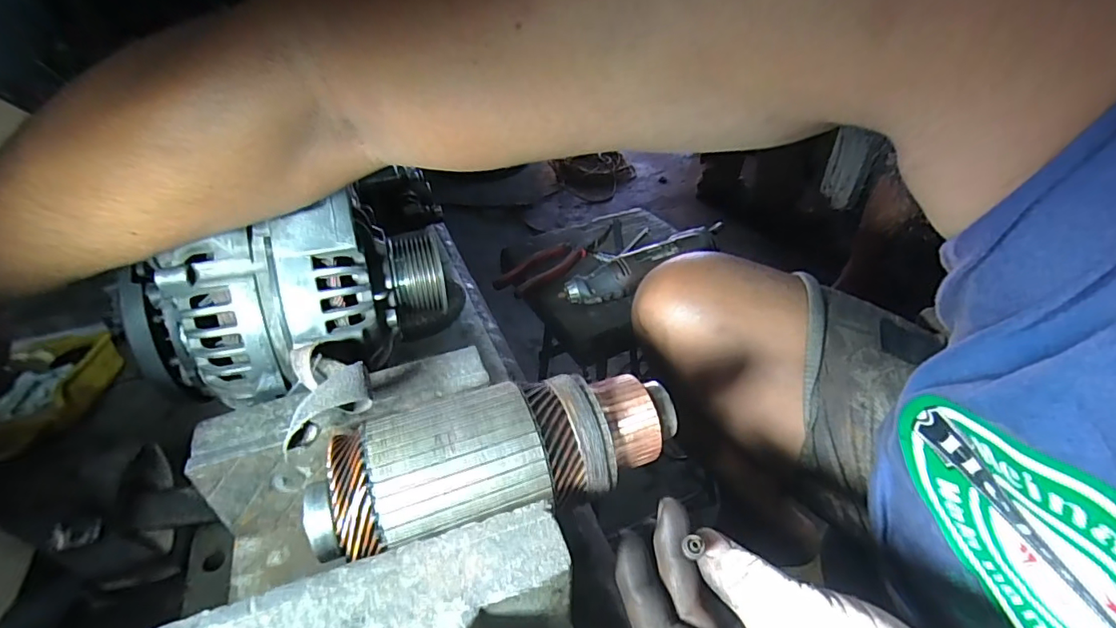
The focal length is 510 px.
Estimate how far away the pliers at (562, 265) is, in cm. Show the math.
Opposite edges: (492, 283), (612, 229)
Physical size across the line of sight ≈ 17.5 cm
Size in the image = √((612 - 492)² + (283 - 229)²) = 132 px
Depth = focal length · physical size / size in the image = 510 · 17.5 / 132 = 67.6 cm
